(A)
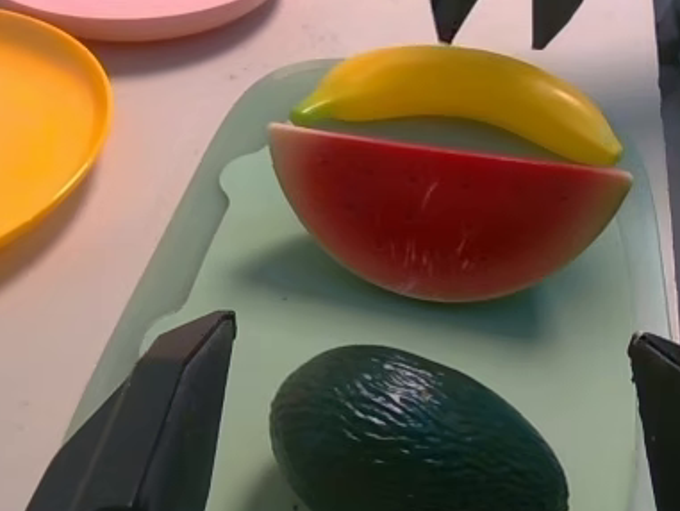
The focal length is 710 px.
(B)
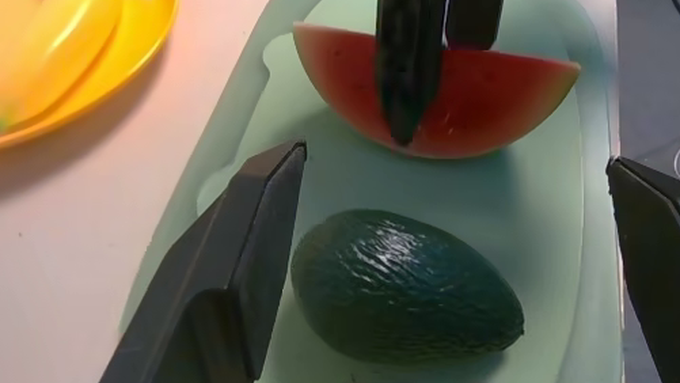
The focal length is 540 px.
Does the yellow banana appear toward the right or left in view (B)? Left
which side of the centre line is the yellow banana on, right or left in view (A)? Right
